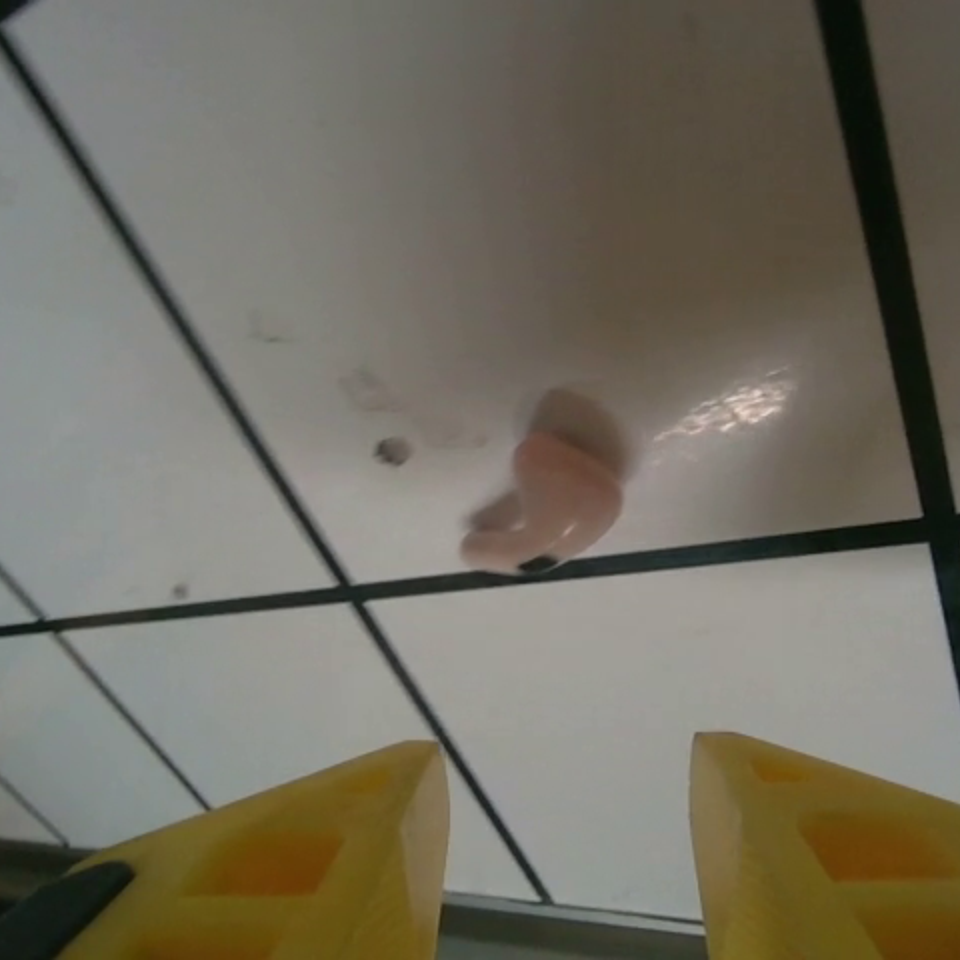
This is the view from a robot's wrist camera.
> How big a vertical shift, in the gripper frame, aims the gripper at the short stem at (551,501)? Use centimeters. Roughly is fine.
up 2 cm
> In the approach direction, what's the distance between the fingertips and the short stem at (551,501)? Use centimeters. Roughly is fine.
3 cm
